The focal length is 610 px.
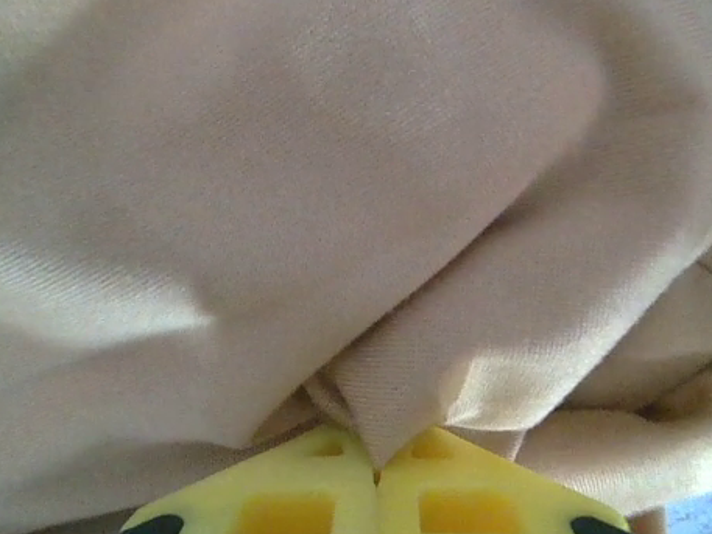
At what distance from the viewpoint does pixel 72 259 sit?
0.075m

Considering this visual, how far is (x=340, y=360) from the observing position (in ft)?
0.269

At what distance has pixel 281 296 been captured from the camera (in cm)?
8.1

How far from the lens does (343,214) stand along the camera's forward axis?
0.076 metres

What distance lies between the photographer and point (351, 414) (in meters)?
0.083

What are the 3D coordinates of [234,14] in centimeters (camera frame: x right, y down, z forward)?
(-1.4, -2.9, 6.9)

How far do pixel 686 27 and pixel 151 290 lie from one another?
2.85 inches

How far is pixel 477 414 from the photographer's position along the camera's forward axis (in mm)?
85

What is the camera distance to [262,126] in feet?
0.235

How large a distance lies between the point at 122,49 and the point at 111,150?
0.040ft

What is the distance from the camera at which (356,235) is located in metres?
0.078

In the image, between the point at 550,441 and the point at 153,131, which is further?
the point at 550,441

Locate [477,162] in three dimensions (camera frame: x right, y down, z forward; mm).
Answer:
(15, -13, 74)

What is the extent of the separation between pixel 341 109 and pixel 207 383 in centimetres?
4.2

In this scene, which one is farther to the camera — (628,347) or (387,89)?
(628,347)

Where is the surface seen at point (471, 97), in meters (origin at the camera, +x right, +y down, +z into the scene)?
(0.014, -0.020, 0.071)

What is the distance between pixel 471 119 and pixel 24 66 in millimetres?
53

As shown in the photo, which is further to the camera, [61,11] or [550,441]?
[550,441]

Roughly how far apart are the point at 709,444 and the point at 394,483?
55 mm

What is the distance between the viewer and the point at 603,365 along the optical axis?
9.4 centimetres

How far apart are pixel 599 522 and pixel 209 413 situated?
52 mm
